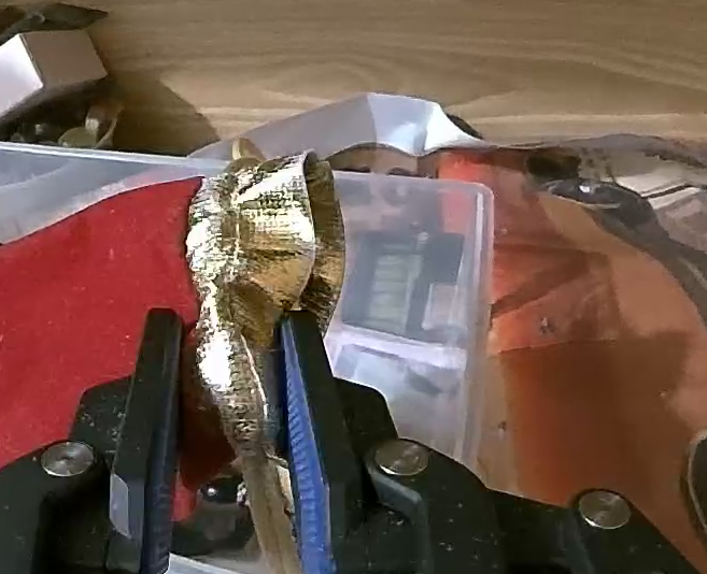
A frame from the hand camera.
Now find how far the spot at pixel (492, 560) is from the spot at pixel (604, 427). I need it in inches. No need to be exact. About 8 in.
Do you think the spot at pixel (492, 560) or the spot at pixel (160, 140) is closer to the camera? The spot at pixel (492, 560).
If you stretched a string from the spot at pixel (365, 568) straight to the spot at pixel (583, 355), how long would it be, in inches? No need to be exact. About 9 in.
I'm checking: the spot at pixel (604, 427) further than 6 in from the camera? Yes.
